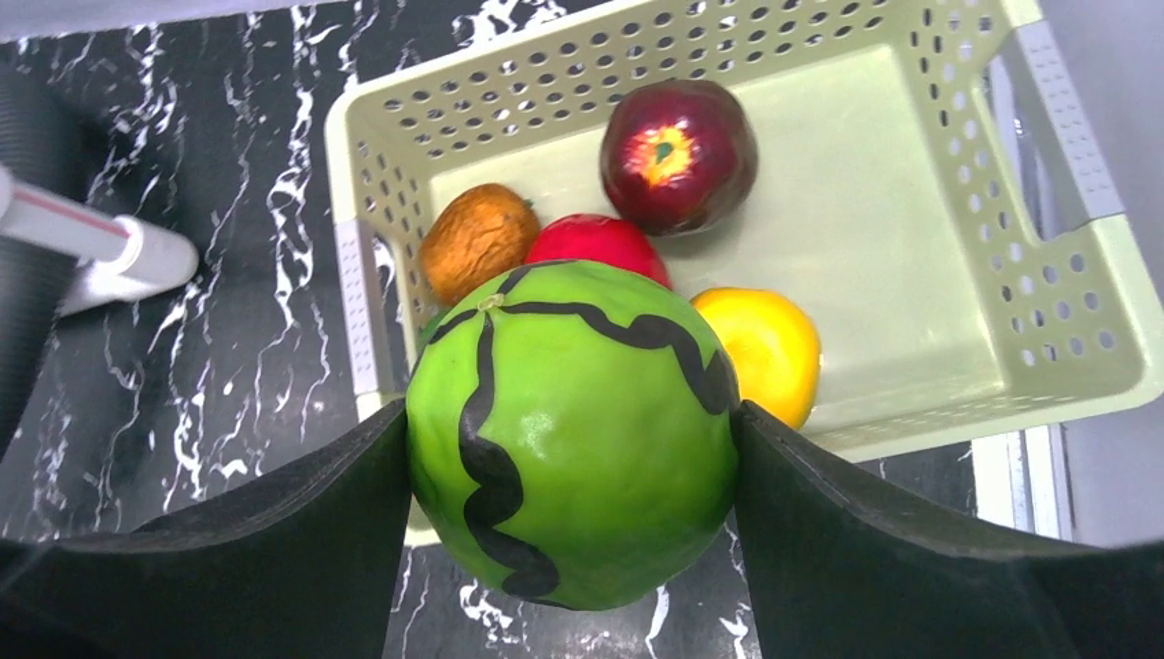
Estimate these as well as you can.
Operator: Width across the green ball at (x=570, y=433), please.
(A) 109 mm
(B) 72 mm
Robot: B
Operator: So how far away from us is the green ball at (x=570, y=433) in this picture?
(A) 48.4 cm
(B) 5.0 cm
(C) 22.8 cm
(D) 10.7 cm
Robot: D
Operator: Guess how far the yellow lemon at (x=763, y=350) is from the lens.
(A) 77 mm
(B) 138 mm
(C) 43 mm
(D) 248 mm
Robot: D
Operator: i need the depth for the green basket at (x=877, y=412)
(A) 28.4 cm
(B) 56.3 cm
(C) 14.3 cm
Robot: A
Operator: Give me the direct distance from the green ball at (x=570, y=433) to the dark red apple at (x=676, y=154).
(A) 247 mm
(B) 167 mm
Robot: B
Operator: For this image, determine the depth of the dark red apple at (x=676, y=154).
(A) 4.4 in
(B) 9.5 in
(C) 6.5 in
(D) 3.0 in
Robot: B
